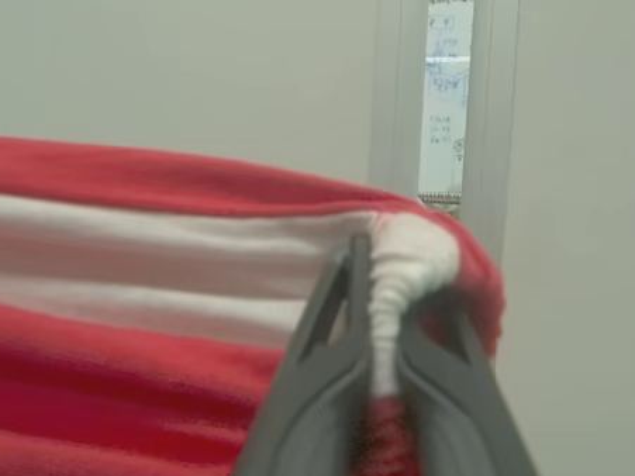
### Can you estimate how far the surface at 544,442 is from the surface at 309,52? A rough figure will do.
around 13 inches

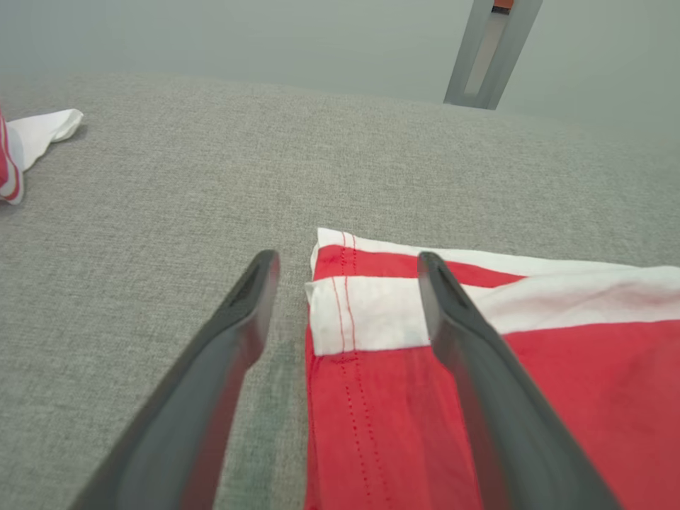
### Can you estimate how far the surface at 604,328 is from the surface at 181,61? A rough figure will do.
around 25 inches

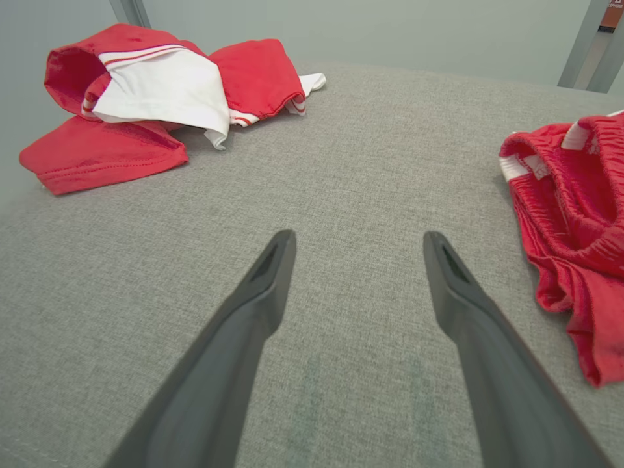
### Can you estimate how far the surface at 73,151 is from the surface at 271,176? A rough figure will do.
around 6 inches

